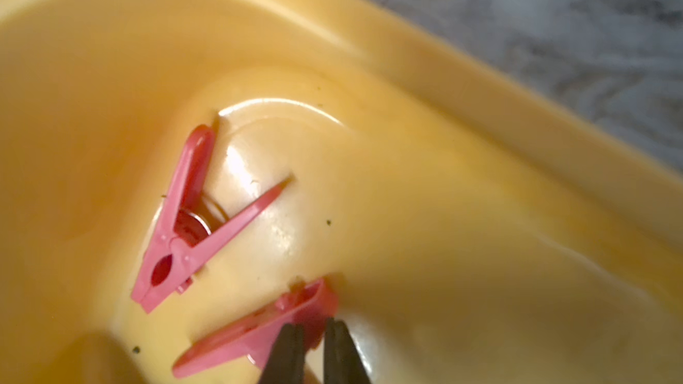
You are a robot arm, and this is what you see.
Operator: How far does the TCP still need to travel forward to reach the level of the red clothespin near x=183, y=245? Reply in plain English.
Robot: 1.5 centimetres ahead.
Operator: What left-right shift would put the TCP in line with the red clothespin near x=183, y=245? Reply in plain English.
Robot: About 3.9 centimetres to the left, I think.
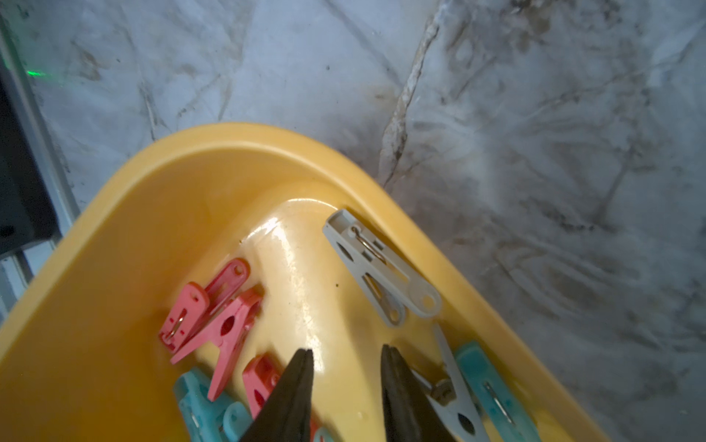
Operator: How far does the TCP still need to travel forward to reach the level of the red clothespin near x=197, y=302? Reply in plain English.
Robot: 2.2 centimetres ahead.
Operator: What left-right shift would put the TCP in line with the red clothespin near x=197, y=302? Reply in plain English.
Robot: About 6.9 centimetres to the left, I think.
